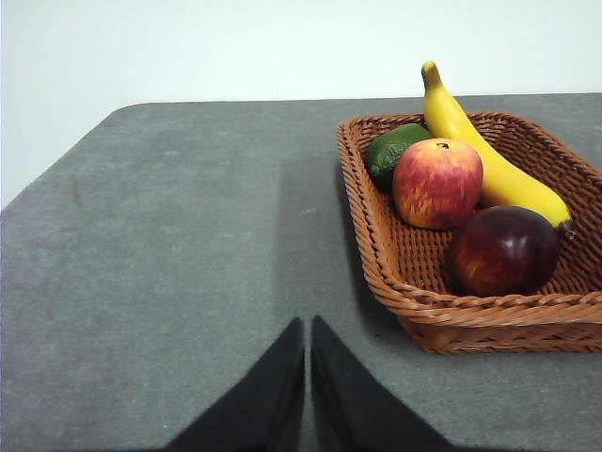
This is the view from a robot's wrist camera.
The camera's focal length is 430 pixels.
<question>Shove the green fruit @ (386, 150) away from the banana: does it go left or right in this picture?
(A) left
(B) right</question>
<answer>(A) left</answer>
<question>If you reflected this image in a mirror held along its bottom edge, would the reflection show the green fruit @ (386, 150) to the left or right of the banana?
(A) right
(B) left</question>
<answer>(B) left</answer>
